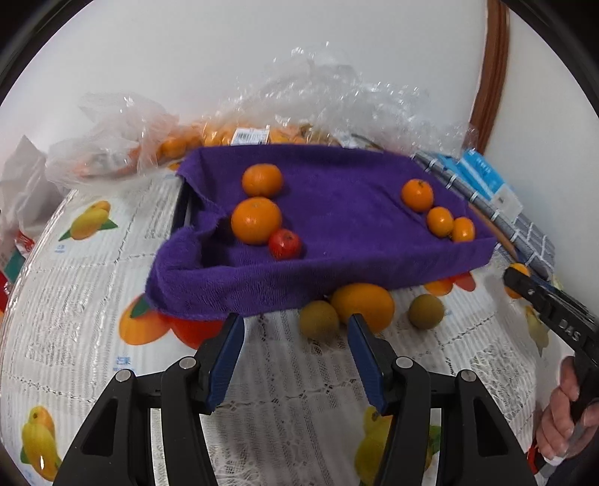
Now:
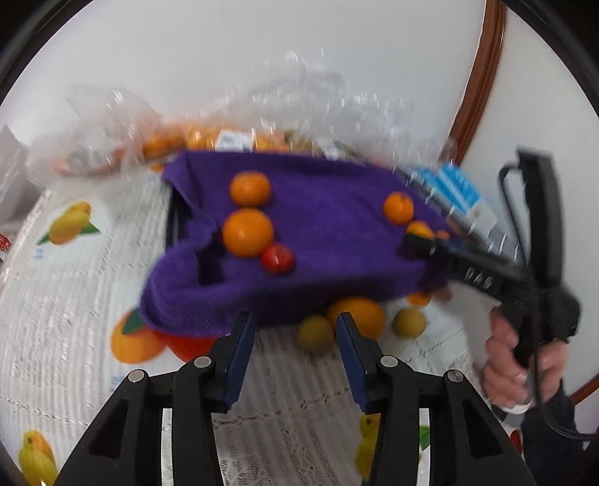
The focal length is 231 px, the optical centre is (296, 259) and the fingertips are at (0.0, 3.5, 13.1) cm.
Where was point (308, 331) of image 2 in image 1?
[312, 317]
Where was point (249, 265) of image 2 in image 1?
[256, 251]
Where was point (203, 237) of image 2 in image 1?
[210, 225]
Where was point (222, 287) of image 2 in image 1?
[225, 269]
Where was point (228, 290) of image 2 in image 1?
[232, 273]
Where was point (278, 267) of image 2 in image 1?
[284, 252]
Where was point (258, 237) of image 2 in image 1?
[265, 224]
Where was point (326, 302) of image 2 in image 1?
[333, 287]
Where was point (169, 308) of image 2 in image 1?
[172, 291]
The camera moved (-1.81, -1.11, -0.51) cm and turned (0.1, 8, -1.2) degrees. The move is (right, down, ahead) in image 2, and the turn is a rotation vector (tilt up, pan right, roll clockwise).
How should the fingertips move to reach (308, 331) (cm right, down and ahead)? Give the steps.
Match in image 1: (312, 317)
Lens distortion: small
With the camera's turn undone = (312, 317) rotated by (-0.1, -8, 1.2) degrees = (278, 317)
Disparity in x = 278 − 308 = -30 px
Pixels from centre = 278 − 296 = -18 px
Depth = (focal length × move right − pixels from centre × move ahead) / disparity = (231 × (-1.81) − (-18) × (-0.51)) / (-30) = (-418.11 − 9.18) / (-30) = -427.29 / (-30) = 14.2 cm
Right of the camera ≈ 0.8 cm
Down from the camera ≈ 4.6 cm
From the fingertips = (right, down, depth) − fingertips = (0.8, 4.6, 14.2) − (0.0, 3.5, 13.1) = (0.8, 1.1, 1.1) cm
Is that point where the fingertips would close? maybe
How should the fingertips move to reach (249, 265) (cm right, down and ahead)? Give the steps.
Match in image 1: (256, 251)
Lens distortion: small
With the camera's turn undone = (256, 251) rotated by (-0.1, -8, 1.2) degrees = (222, 250)
Disparity in x = 222 − 249 = -27 px
Pixels from centre = 222 − 296 = -74 px
Depth = (focal length × move right − pixels from centre × move ahead) / disparity = (231 × (-1.81) − (-74) × (-0.51)) / (-27) = (-418.11 − 37.74) / (-27) = -455.85 / (-27) = 16.9 cm
Right of the camera = (x − centre x) × depth / focal length = (249 − 296) × 16.9 / 231 = -3.4 cm
Down from the camera = (y − centre y) × depth / focal length = (265 − 259) × 16.9 / 231 = 0.4 cm
From the fingertips = (right, down, depth) − fingertips = (-3.4, 0.4, 16.9) − (0.0, 3.5, 13.1) = (-3.4, -3.1, 3.8) cm
Is that point where the fingertips would close? no
